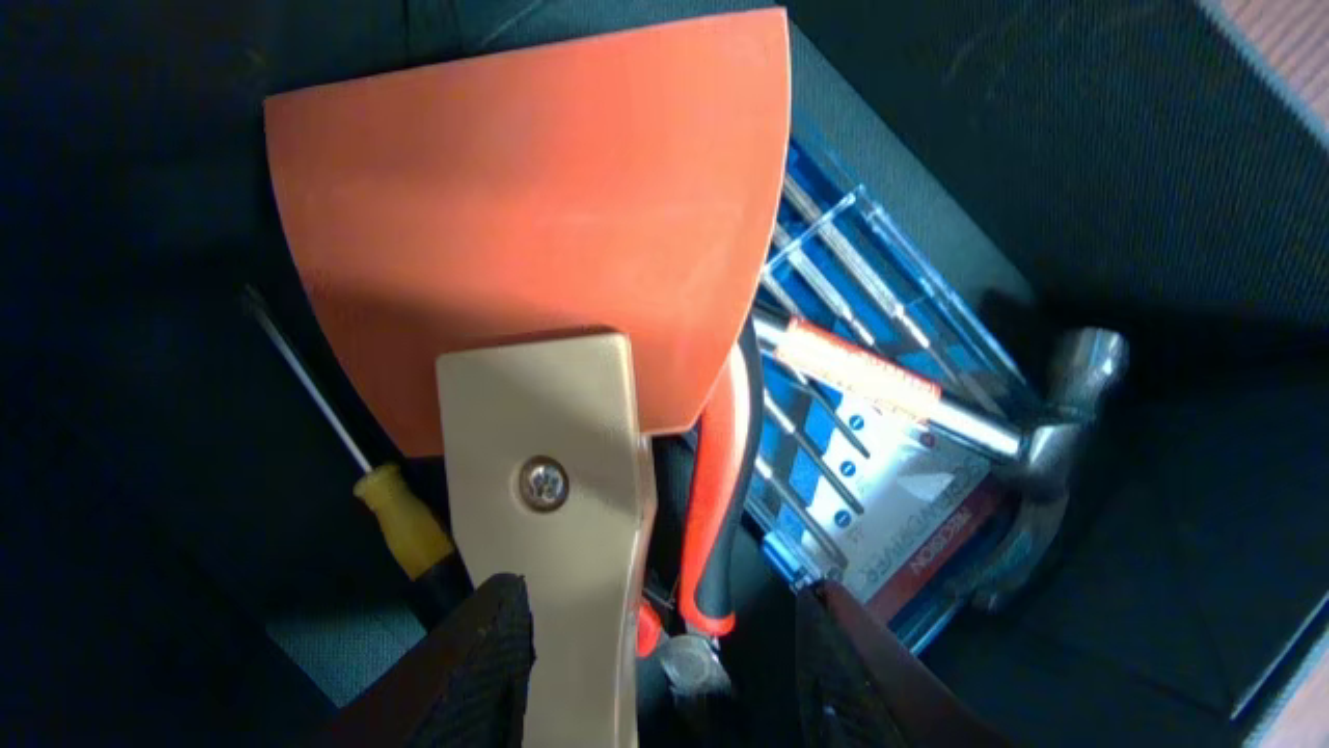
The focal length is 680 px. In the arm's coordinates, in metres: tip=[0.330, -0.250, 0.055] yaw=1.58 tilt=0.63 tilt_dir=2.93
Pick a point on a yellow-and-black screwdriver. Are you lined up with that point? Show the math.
Yellow-and-black screwdriver: at (418, 539)
Going straight down, the gripper lands at: (647, 593)
Error right in the picture ≈ -0.043 m
Error up in the picture ≈ 0.006 m
Picture right, in the arm's axes = (cos(yaw), sin(yaw)) = (cos(1.58), sin(1.58)) = (-0.009, 1.000)
Picture up, in the arm's axes = (-sin(yaw), cos(yaw)) = (-1.000, -0.009)
Move = error right × picture right + error up × picture up = -0.043 × (-0.009, 1.000) + 0.006 × (-1.000, -0.009) = (-0.006, -0.043) m
Target = tip + move = (0.330, -0.250) + (-0.006, -0.043) = (0.324, -0.293) m
Length of the move = √((-0.006)² + (-0.043)²) = 0.043 m
Lined up (within 0.02 m)? 0.043 ≥ 0.02, so no
